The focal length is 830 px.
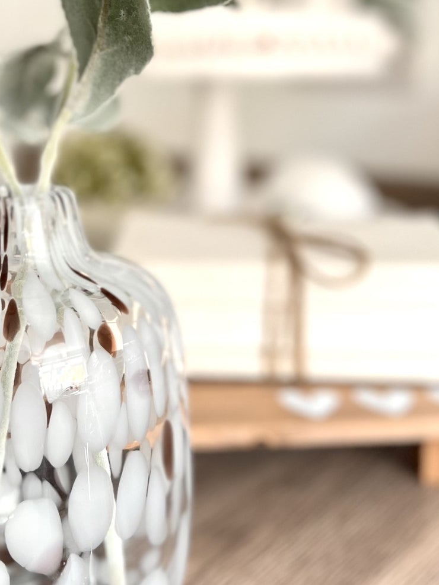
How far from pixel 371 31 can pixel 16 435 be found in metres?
0.64

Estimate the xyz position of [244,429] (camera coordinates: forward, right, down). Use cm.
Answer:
(43, 1, 7)

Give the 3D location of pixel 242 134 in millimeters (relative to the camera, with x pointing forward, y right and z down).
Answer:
(1081, 30, -207)

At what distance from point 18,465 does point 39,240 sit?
72mm

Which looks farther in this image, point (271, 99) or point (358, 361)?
point (271, 99)

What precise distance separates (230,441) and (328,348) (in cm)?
8

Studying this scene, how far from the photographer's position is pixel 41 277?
0.88 feet

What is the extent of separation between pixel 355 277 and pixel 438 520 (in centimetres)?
13

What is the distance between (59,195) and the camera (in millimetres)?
278

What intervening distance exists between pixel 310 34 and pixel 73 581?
1.94 feet

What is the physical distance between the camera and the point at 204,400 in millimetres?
450

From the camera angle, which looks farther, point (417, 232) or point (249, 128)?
point (249, 128)

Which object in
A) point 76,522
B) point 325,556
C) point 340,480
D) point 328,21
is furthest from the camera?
point 328,21

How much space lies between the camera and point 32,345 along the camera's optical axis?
0.25 m

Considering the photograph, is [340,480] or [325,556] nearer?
[325,556]

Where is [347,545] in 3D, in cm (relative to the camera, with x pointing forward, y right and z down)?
(41, 6, 12)

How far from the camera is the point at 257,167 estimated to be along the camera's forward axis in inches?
41.2

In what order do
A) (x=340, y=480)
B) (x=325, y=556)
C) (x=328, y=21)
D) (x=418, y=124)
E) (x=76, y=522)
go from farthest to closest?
(x=418, y=124) → (x=328, y=21) → (x=340, y=480) → (x=325, y=556) → (x=76, y=522)

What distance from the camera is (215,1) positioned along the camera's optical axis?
0.83 feet

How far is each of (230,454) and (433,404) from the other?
0.39ft

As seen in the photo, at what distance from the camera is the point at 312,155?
912 mm

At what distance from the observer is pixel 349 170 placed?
0.84 meters

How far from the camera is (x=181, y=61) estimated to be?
0.73m
